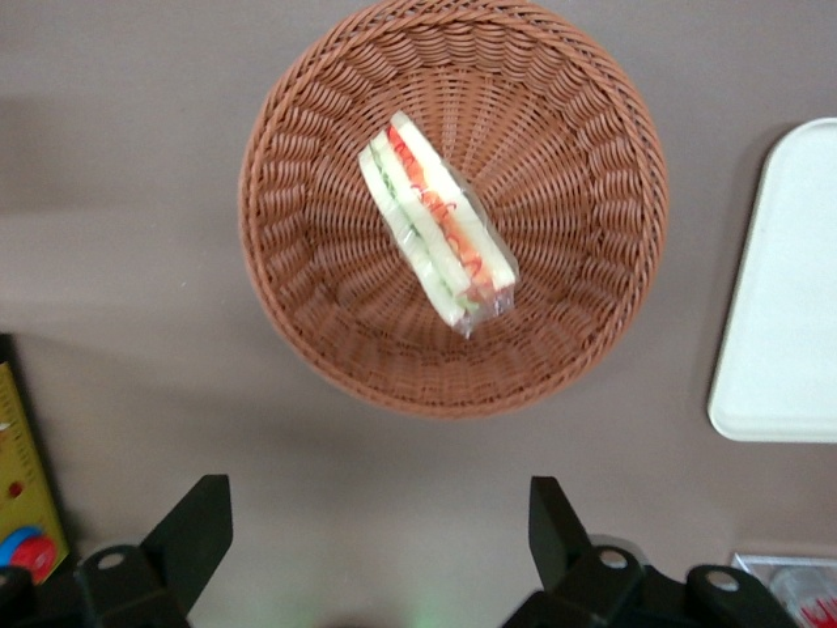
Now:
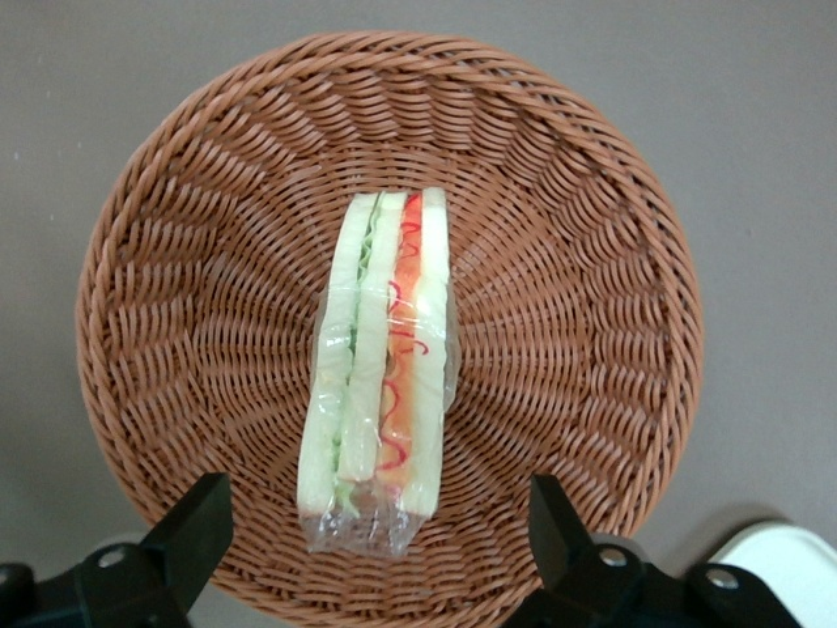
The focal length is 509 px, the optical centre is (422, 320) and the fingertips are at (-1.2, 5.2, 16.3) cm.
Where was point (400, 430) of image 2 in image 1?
[469, 253]
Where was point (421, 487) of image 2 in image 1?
[500, 271]
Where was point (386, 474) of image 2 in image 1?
[477, 277]
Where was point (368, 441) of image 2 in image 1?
[458, 270]
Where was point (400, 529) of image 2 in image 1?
[504, 299]
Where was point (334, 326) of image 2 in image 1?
[400, 231]
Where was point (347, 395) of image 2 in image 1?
[432, 257]
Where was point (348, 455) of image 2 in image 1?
[453, 283]
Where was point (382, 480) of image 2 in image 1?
[477, 282]
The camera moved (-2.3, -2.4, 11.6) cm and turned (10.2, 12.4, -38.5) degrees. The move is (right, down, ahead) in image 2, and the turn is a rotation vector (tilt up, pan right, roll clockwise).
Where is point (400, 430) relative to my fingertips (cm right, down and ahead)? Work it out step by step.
In image 1: (469, 253)
Lens distortion: small
Without the rotation = (469, 253) rotated by (-10.2, -12.4, 38.5) degrees = (368, 345)
Shift in y = 345 - 430 = -85 px
Pixels from centre = 345 - 320 = 25 px
Depth = (focal length × move down - pixels from centre × move ahead) / shift = (509 × (-2.4) - 25 × 11.6) / (-85) = (-1221.6 - 290) / (-85) = -1511.6 / (-85) = 17.8 cm
Right of the camera = (x - centre x) × depth / focal length = (400 - 422) × 17.8 / 509 = -0.8 cm
Down from the camera = (y - centre y) × depth / focal length = (430 - 320) × 17.8 / 509 = 3.8 cm
From the fingertips = (right, down, depth) - fingertips = (-0.8, 3.8, 17.8) - (-1.2, 5.2, 16.3) = (0.4, -1.4, 1.5) cm
Between the fingers? no
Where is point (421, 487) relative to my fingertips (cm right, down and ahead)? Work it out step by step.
In image 1: (500, 271)
Lens distortion: small
Without the rotation = (500, 271) rotated by (-10.2, -12.4, 38.5) degrees = (381, 379)
Shift in y = 379 - 487 = -108 px
Pixels from centre = 379 - 320 = 59 px
Depth = (focal length × move down - pixels from centre × move ahead) / shift = (509 × (-2.4) - 59 × 11.6) / (-108) = (-1221.6 - 684.4) / (-108) = -1906 / (-108) = 17.6 cm
Right of the camera = (x - centre x) × depth / focal length = (421 - 422) × 17.6 / 509 = 0.0 cm
Down from the camera = (y - centre y) × depth / focal length = (487 - 320) × 17.6 / 509 = 5.8 cm
From the fingertips = (right, down, depth) - fingertips = (0.0, 5.8, 17.6) - (-1.2, 5.2, 16.3) = (1.2, 0.6, 1.3) cm
Between the fingers? maybe
